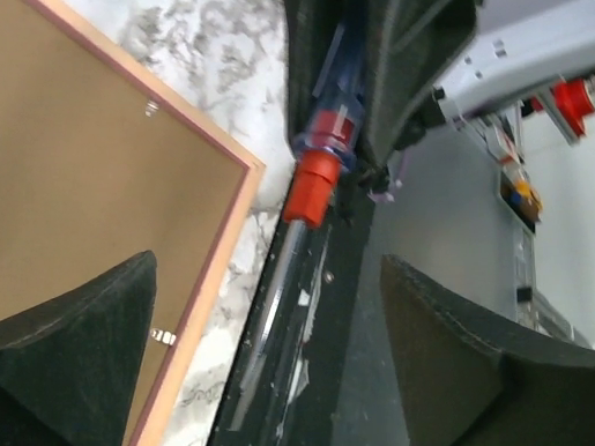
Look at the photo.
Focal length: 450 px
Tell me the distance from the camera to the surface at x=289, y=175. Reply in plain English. 0.498m, roughly.
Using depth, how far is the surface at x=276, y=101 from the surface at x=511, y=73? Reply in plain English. About 0.244m.
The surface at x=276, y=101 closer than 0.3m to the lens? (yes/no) no
